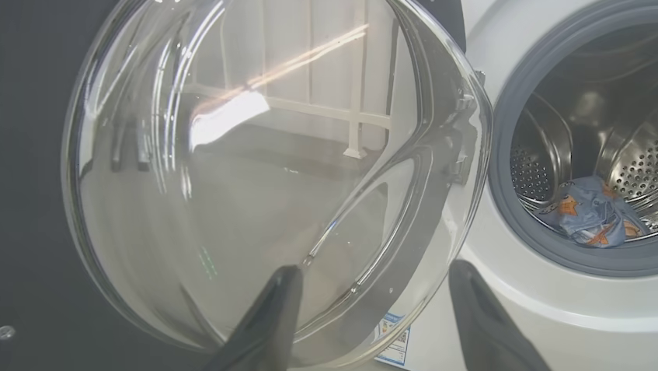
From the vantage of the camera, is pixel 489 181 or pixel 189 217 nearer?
pixel 189 217

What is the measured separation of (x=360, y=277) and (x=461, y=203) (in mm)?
122

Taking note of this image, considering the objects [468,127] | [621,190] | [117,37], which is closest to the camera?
[117,37]

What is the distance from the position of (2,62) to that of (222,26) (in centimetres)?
9.0

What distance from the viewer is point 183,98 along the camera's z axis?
0.204 metres

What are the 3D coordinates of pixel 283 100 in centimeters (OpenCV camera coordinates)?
(-2.6, -5.0, 23.9)

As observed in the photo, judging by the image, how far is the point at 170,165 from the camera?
0.206 meters

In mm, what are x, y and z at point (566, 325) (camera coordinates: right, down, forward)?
(339, 198, 474)

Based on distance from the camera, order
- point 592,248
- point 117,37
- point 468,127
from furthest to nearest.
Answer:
point 592,248
point 468,127
point 117,37

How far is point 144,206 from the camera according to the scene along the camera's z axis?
0.675 feet

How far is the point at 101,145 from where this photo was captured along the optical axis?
194mm

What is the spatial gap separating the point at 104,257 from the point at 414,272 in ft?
0.820

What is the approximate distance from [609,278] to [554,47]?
31.1 centimetres

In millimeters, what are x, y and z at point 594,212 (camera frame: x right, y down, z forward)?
(409, 39, 524)

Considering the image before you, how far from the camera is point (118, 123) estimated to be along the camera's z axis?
0.638 feet

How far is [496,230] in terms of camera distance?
0.499m

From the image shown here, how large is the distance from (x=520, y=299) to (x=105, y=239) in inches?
20.02

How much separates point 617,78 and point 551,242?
1.331ft

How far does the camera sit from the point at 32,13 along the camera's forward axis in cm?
17.2

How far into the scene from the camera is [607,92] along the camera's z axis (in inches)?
26.14

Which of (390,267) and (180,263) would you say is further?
(390,267)

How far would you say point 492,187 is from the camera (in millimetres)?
479
